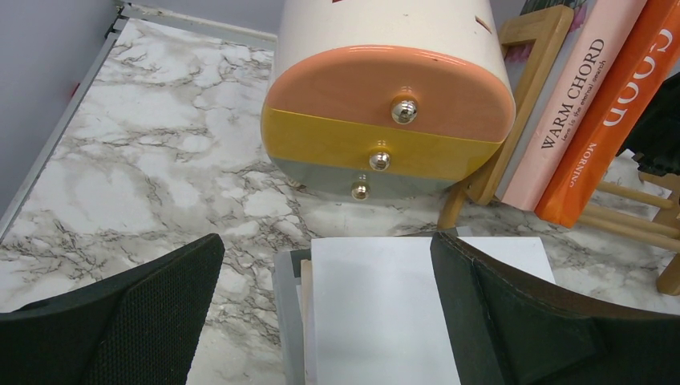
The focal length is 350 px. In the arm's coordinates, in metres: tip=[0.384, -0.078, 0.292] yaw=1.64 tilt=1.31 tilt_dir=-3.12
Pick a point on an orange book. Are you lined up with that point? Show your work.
Orange book: pixel (650, 51)
Where the gripper would land if lowered vertically: (313, 265)
Offset right in the picture ≈ 0.262 m
Offset up in the picture ≈ 0.174 m
Picture right, in the arm's axes = (cos(yaw), sin(yaw)) = (cos(1.64), sin(1.64)) = (-0.069, 0.998)
Picture up, in the arm's axes = (-sin(yaw), cos(yaw)) = (-0.998, -0.069)
Move = offset right × picture right + offset up × picture up = 0.262 × (-0.069, 0.998) + 0.174 × (-0.998, -0.069) = (-0.192, 0.249) m
New position = tip + move = (0.384, -0.078) + (-0.192, 0.249) = (0.192, 0.171) m
Length of the move = √((-0.192)² + 0.249²) = 0.314 m
Lined up (within 0.02 m)? 0.314 ≥ 0.02, so no
